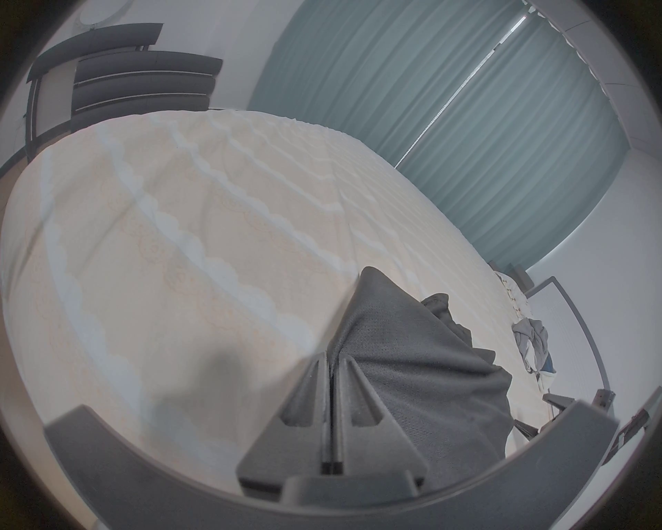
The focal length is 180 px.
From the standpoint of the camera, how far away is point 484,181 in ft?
3.525

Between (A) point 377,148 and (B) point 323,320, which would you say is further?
(A) point 377,148

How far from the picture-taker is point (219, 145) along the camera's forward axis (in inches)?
6.56

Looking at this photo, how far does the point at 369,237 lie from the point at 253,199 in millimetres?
138

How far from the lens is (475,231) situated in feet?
4.289

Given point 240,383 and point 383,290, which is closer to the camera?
point 240,383

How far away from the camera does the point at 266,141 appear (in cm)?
23.5

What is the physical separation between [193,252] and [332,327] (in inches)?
4.00

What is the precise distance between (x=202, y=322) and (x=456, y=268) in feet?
1.635

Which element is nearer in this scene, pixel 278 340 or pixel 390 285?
pixel 278 340

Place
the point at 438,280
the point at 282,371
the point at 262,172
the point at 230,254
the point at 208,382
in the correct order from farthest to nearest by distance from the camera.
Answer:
the point at 438,280 > the point at 262,172 > the point at 230,254 > the point at 282,371 > the point at 208,382

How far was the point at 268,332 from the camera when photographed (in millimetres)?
93

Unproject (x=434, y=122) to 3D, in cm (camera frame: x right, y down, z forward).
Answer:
(78.7, -108.2, 100.5)

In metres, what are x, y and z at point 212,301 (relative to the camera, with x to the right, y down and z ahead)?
(-0.063, 0.019, 0.085)

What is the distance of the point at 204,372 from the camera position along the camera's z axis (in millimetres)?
64

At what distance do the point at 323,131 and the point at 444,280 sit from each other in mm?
609

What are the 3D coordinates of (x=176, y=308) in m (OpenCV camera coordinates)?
(-0.078, 0.022, 0.072)

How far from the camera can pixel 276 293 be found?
0.360 ft

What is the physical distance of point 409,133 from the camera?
3.685ft

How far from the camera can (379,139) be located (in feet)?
4.042

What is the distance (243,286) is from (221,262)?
2.1cm

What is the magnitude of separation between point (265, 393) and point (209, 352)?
34 millimetres

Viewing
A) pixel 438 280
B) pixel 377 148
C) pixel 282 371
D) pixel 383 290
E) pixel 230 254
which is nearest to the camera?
pixel 282 371
